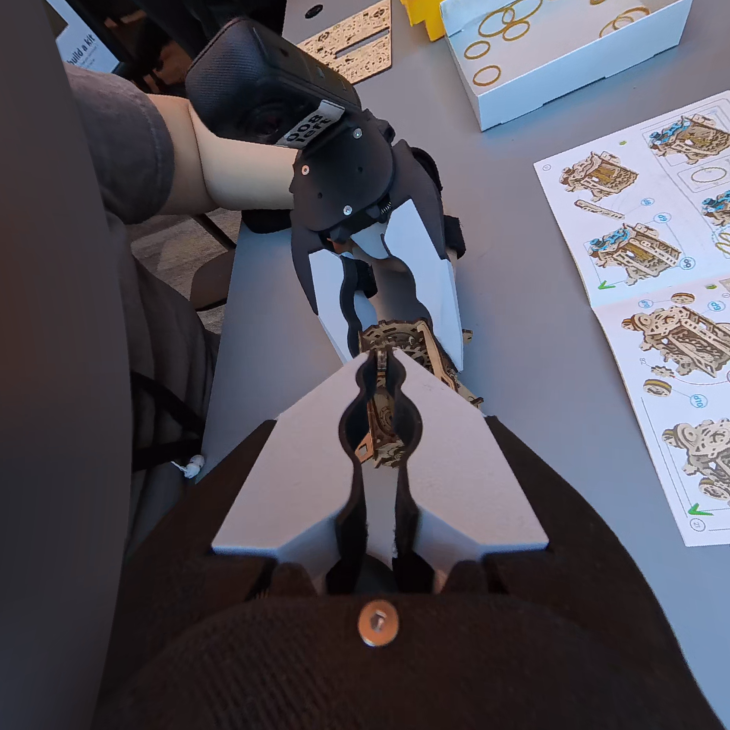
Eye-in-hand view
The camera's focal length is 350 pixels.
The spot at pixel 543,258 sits 26.9 centimeters from the camera.
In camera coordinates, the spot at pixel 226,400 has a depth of 34.4 centimeters.
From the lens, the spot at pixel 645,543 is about 17.7 centimeters away.
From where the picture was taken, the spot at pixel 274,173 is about 36.3 centimeters away.
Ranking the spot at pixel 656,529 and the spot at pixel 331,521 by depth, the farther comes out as the spot at pixel 656,529.
